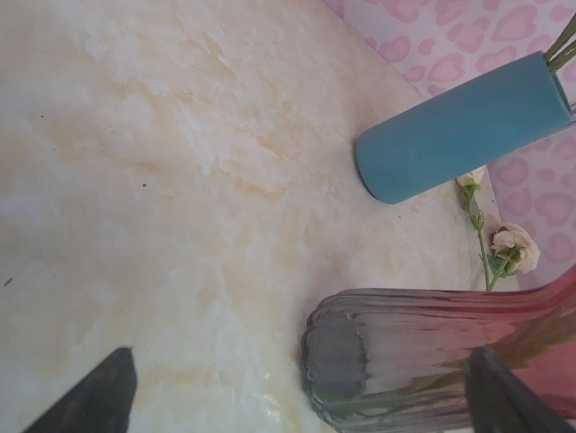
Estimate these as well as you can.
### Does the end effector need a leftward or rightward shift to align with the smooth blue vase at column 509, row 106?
right

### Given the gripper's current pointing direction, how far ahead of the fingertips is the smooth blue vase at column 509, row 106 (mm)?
258 mm

